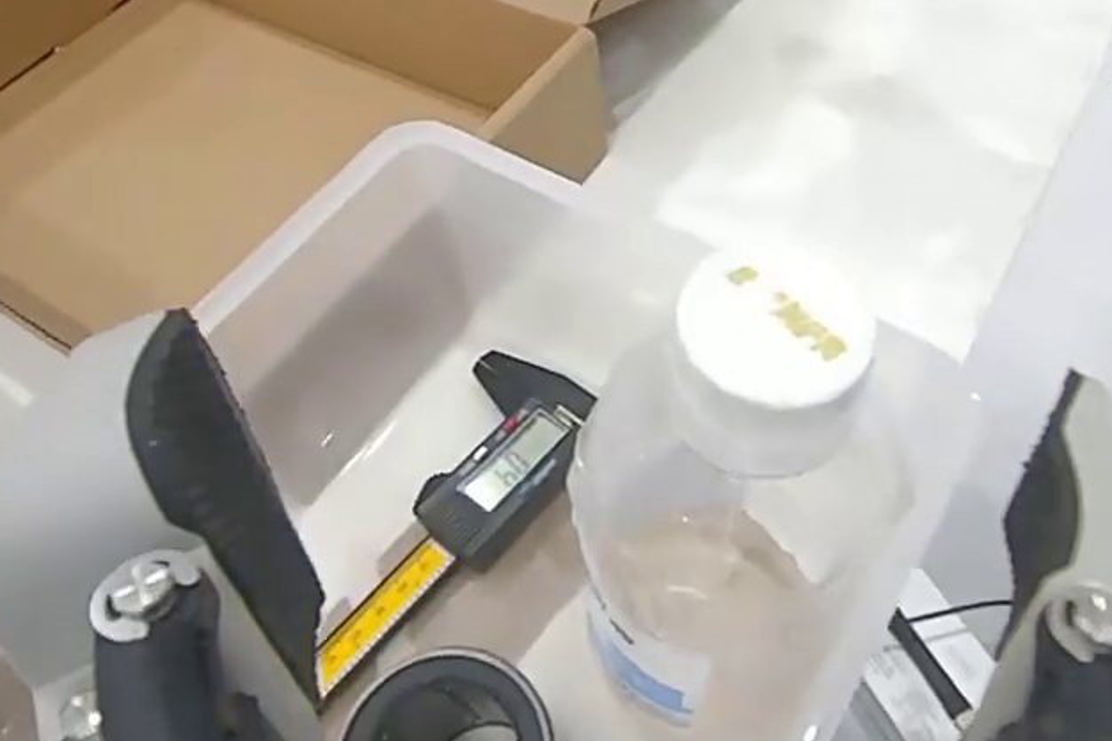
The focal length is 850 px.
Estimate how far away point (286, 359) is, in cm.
26.4
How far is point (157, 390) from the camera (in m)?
0.098
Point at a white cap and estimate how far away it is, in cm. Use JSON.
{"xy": [775, 343], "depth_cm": 11.7}
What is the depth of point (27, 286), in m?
0.368
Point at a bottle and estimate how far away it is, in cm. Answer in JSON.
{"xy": [736, 487], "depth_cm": 13.9}
